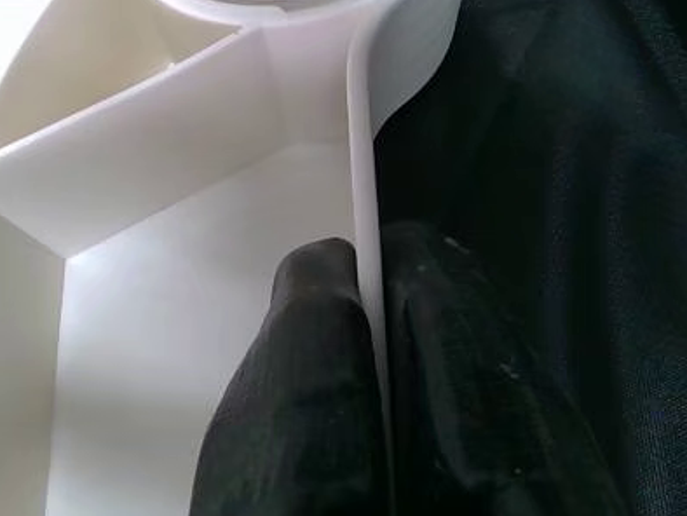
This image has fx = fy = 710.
Of the surface at 225,264 and the surface at 159,93, the one in front from the camera's view is the surface at 159,93.
Measured in 3D, the distance from the surface at 241,7 to the surface at 143,302 is 2.5 inches.
From the viewpoint, the surface at 619,119 is farther than the surface at 241,7 by approximately 1.2 inches.
The surface at 143,302 lies at roughly 5.6 inches from the camera.
